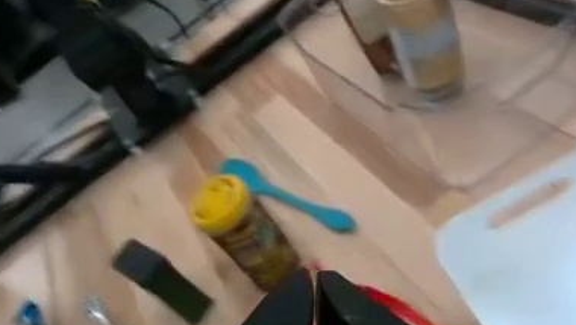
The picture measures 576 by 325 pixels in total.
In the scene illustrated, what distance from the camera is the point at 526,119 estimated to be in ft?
1.291

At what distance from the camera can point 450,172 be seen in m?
0.411

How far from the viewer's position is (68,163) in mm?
682

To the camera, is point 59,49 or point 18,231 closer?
point 59,49

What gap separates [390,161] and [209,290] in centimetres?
21.1

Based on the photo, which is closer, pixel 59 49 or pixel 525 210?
pixel 525 210

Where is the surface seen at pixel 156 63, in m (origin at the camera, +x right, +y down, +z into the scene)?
(-0.182, -0.136, 0.688)

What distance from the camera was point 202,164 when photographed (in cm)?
59.6

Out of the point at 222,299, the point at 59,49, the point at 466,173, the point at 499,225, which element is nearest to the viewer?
the point at 499,225

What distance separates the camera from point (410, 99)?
0.514m

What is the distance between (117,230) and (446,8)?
0.428 metres

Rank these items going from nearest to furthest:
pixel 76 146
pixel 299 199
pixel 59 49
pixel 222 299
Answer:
pixel 222 299 → pixel 299 199 → pixel 59 49 → pixel 76 146

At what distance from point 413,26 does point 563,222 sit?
0.204m

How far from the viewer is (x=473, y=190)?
41.4 cm

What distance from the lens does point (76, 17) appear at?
0.568 metres

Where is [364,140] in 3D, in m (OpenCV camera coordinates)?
(0.077, -0.021, 0.507)

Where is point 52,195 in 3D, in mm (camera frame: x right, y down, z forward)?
(-330, 46, 674)

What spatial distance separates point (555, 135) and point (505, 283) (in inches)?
5.81

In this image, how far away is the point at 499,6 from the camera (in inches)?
21.43

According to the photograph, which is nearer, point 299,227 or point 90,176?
point 299,227

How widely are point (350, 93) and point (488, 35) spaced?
0.178 m

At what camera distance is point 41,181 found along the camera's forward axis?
2.115 ft

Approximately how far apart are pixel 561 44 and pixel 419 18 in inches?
4.59
